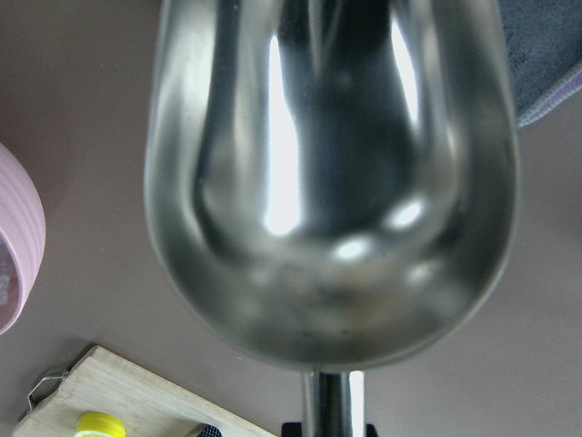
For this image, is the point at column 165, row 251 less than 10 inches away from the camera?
yes
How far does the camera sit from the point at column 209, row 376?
roughly 488 millimetres
